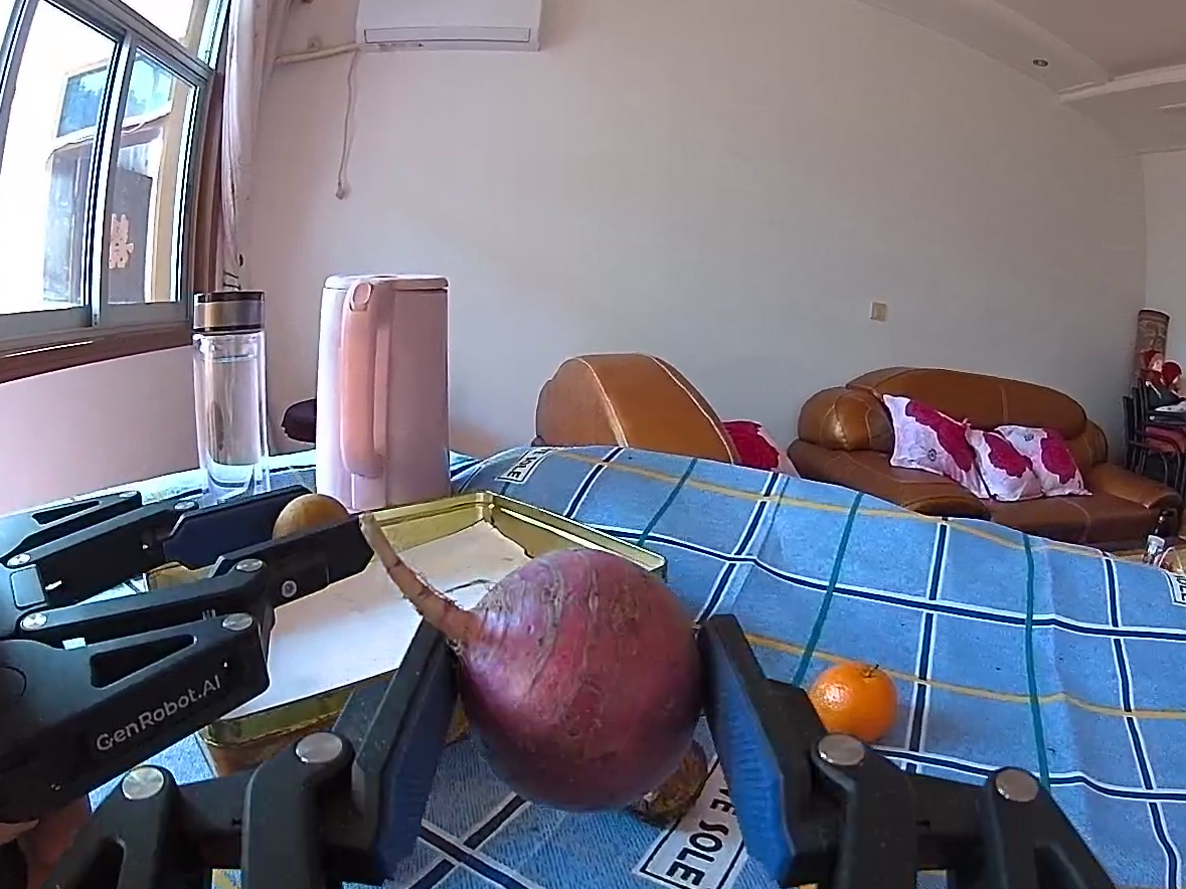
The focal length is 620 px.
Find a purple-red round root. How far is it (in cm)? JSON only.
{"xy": [583, 682], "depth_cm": 9.4}
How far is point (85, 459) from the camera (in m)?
1.262
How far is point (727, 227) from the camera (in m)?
2.552
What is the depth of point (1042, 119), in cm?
250.3
